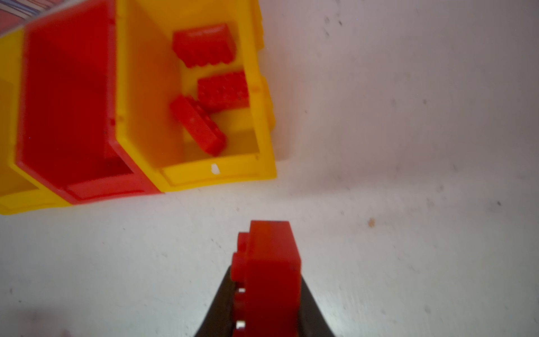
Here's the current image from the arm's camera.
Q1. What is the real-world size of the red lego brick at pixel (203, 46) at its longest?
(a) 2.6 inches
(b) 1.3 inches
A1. (a) 2.6 inches

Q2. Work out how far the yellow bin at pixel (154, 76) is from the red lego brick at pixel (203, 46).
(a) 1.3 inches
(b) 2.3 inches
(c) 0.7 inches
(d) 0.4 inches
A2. (b) 2.3 inches

